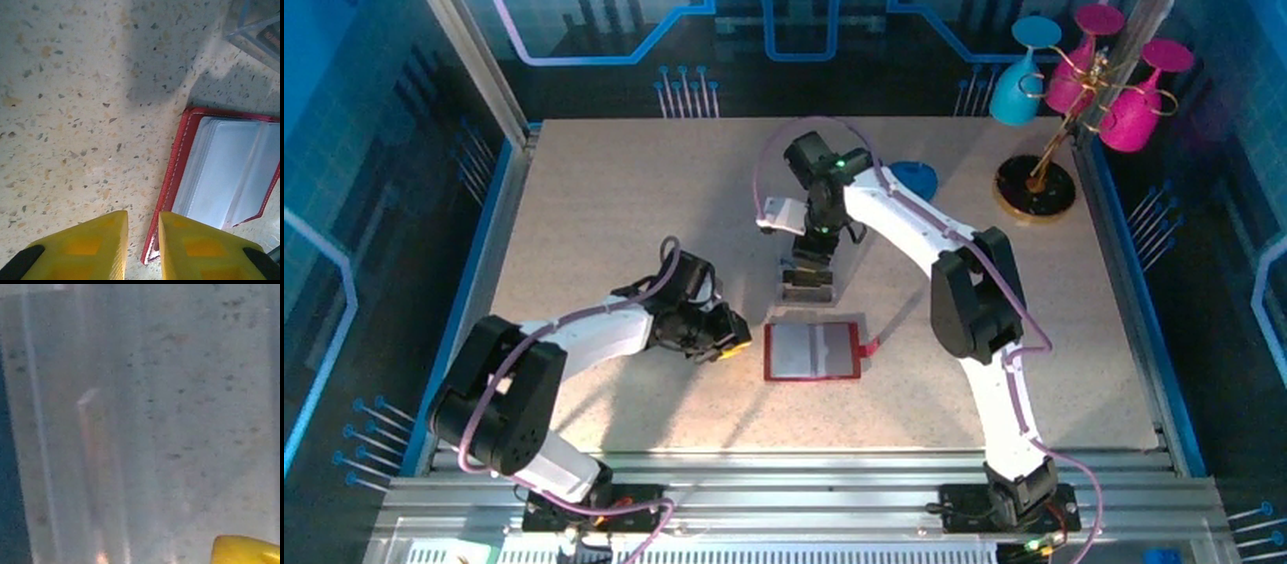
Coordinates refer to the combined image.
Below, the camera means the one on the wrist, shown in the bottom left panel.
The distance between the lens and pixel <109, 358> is 15.7 cm.
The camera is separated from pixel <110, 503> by 17.1 cm.
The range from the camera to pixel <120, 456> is 16.7 cm.
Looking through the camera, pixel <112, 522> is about 17.3 cm away.
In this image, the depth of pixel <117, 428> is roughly 16.4 cm.
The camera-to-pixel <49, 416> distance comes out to 15.8 cm.
